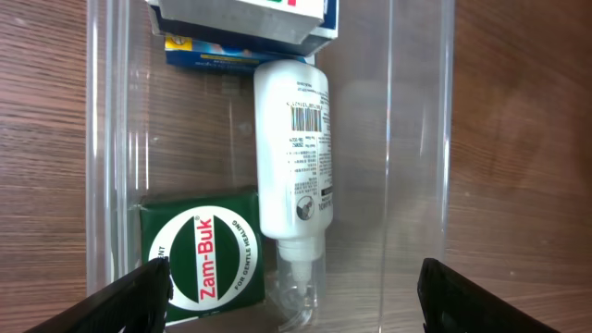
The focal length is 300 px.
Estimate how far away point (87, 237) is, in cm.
16.0
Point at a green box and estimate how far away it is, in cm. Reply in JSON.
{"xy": [200, 230], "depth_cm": 15.0}
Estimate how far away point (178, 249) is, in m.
0.146
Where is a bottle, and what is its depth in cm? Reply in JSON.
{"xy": [294, 174], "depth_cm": 15.5}
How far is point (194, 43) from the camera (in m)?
0.142
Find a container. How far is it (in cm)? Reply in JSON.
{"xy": [171, 114], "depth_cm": 17.5}
